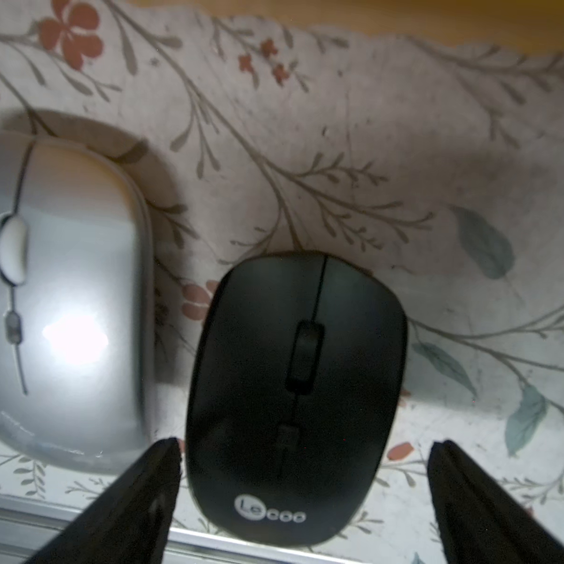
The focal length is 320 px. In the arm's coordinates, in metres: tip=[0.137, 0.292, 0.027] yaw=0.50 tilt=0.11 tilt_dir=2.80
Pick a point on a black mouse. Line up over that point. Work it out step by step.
Black mouse: pixel (300, 357)
Where the gripper would land: (310, 456)
Error right in the picture: about -0.003 m
Error up in the picture: about 0.032 m
Picture right, in the arm's axes = (cos(yaw), sin(yaw)) = (cos(0.50), sin(0.50)) = (0.878, 0.479)
Picture up, in the arm's axes = (-sin(yaw), cos(yaw)) = (-0.479, 0.878)
Move = error right * picture right + error up * picture up = -0.003 * (0.878, 0.479) + 0.032 * (-0.479, 0.878) = (-0.018, 0.027) m
Target = tip + move = (0.137, 0.292) + (-0.018, 0.027) = (0.119, 0.319) m
Distance to move = sqrt((-0.018)^2 + 0.027^2) = 0.032 m
Already lined up (within 0.02 m)? 0.032 >= 0.02, so no
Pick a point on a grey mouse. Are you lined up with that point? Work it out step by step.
Grey mouse: pixel (37, 231)
Where the gripper would land: (310, 456)
Error right in the picture: about -0.065 m
Error up in the picture: about 0.063 m
Picture right, in the arm's axes = (cos(yaw), sin(yaw)) = (cos(0.50), sin(0.50)) = (0.878, 0.479)
Picture up, in the arm's axes = (-sin(yaw), cos(yaw)) = (-0.479, 0.878)
Move = error right * picture right + error up * picture up = -0.065 * (0.878, 0.479) + 0.063 * (-0.479, 0.878) = (-0.087, 0.024) m
Target = tip + move = (0.137, 0.292) + (-0.087, 0.024) = (0.050, 0.316) m
Distance to move = sqrt((-0.087)^2 + 0.024^2) = 0.090 m
Lined up (within 0.02 m)? 0.090 >= 0.02, so no
